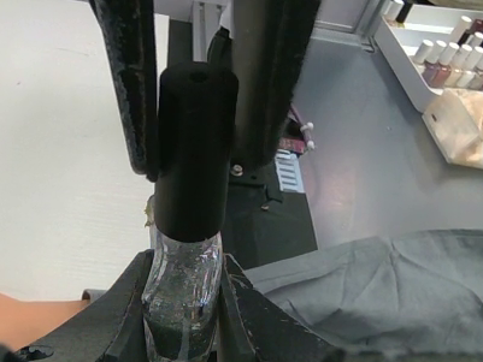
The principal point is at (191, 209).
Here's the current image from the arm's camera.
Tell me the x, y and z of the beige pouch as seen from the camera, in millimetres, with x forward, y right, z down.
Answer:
(594, 369, -100)
